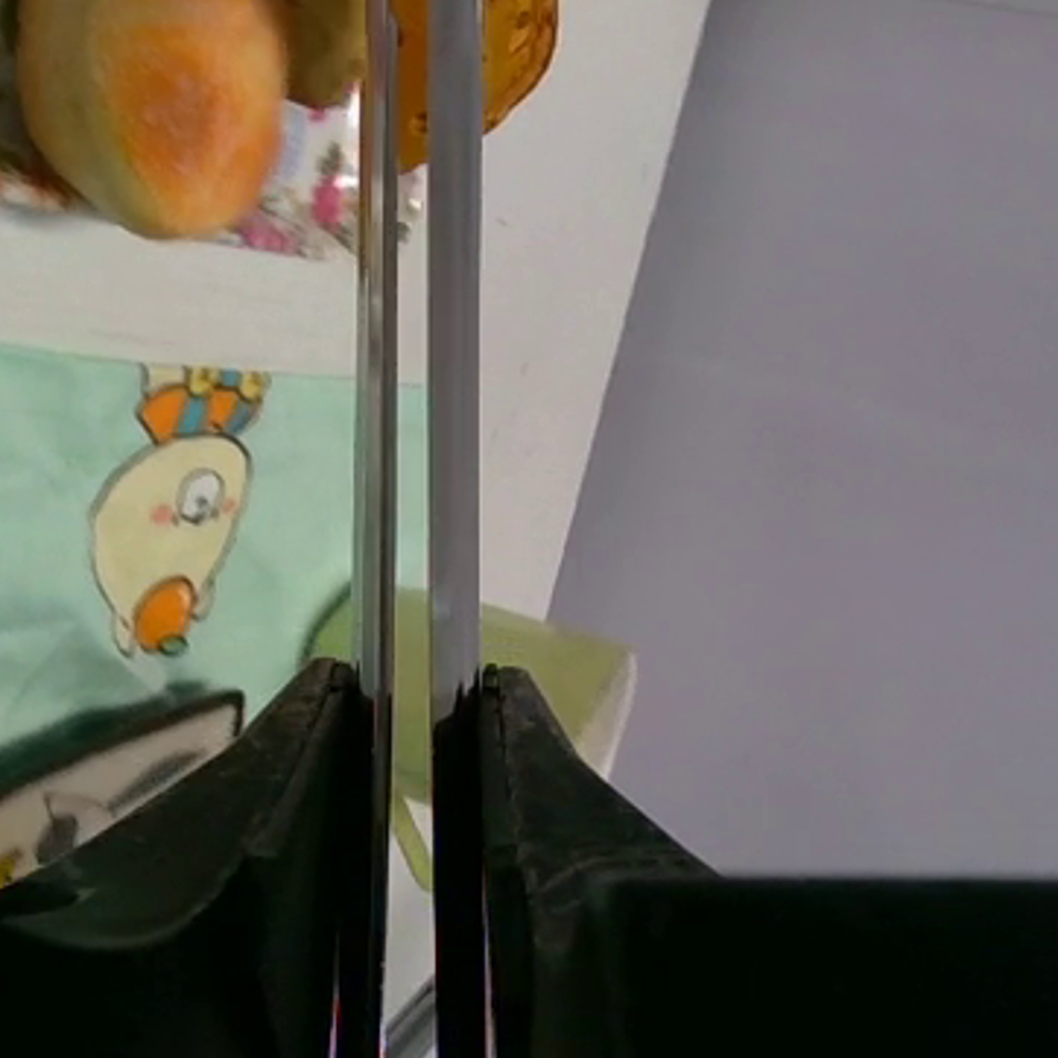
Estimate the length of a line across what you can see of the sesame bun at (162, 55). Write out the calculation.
Real span ~ 5.2 cm
Endpoints: (18, 55), (284, 55)
Span in pixels = 284 - 18 = 266 px
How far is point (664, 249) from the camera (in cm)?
76.4
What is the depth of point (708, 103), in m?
0.744
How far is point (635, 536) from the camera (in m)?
0.793
